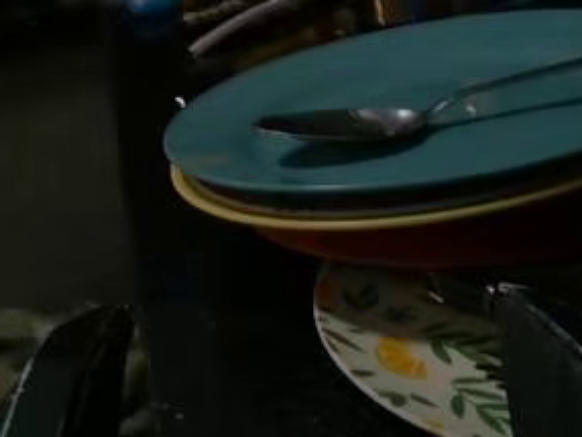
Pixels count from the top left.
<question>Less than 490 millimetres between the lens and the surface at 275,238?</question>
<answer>yes</answer>
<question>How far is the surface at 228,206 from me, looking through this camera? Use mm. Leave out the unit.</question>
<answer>290</answer>
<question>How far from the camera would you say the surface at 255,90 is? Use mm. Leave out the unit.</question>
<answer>405</answer>
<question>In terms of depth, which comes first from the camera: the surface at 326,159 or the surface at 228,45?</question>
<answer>surface at 326,159</answer>
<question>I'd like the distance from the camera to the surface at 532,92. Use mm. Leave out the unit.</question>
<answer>336</answer>
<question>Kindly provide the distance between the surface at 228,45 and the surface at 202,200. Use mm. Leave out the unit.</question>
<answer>450</answer>
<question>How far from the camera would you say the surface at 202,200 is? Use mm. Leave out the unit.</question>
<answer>300</answer>
